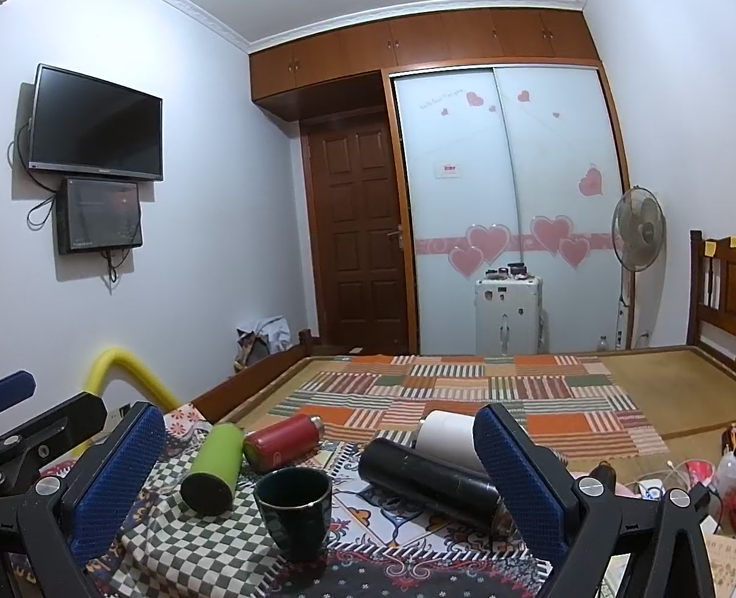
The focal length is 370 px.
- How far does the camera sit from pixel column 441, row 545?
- ~31.9cm
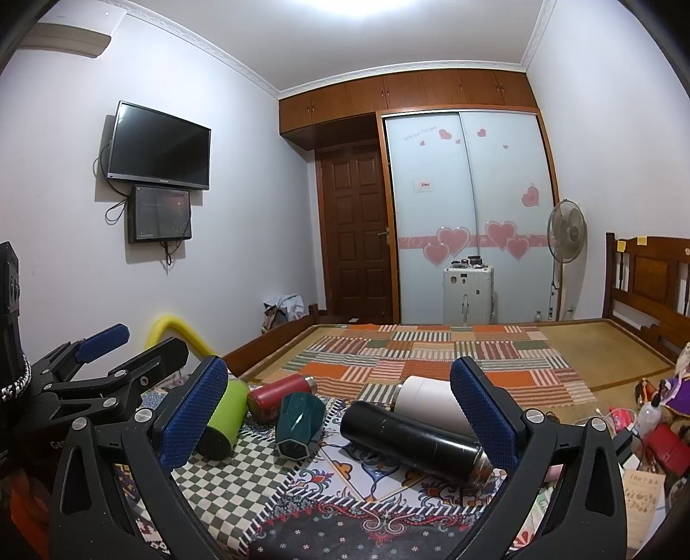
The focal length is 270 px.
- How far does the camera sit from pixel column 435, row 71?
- ~173.4cm
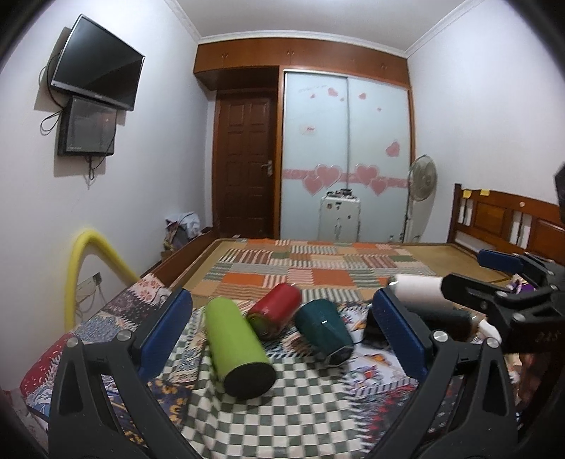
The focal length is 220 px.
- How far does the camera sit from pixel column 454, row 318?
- ~23.5cm
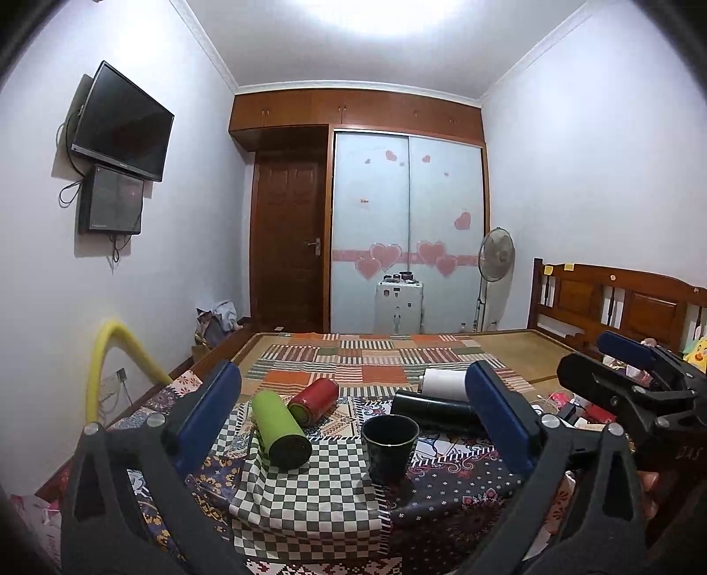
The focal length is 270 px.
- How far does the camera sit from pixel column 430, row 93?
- ~215.2cm
